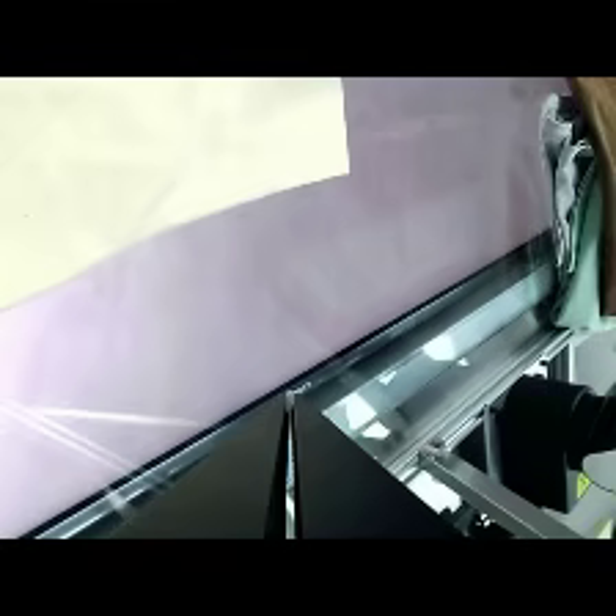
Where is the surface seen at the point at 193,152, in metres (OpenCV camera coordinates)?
(-0.058, -0.103, 0.408)

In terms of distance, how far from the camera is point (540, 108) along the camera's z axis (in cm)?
72.1

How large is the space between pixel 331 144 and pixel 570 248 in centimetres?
43.3

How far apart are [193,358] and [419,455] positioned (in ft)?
0.902

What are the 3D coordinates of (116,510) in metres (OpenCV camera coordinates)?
(-0.106, 0.119, 0.411)

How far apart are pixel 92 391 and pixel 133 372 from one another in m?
0.029

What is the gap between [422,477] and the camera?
61.2 cm

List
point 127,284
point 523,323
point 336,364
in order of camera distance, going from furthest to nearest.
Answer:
point 523,323
point 336,364
point 127,284

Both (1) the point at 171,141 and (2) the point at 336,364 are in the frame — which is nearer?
(1) the point at 171,141

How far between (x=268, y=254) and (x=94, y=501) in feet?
0.654

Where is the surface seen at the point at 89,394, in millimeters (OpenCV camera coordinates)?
(-115, 44, 384)

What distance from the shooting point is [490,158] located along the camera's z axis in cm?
66.7

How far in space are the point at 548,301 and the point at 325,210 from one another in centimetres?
43.3

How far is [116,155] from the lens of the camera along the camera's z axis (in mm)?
371

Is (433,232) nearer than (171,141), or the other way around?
(171,141)

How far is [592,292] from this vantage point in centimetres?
81.4

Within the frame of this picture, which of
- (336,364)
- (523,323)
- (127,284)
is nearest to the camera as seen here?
(127,284)

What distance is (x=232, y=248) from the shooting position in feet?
1.457

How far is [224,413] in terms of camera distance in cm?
46.4

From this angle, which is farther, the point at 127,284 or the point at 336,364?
the point at 336,364

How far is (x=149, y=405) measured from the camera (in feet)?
1.365

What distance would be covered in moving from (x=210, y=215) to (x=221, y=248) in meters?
0.024

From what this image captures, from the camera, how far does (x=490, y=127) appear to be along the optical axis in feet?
2.153
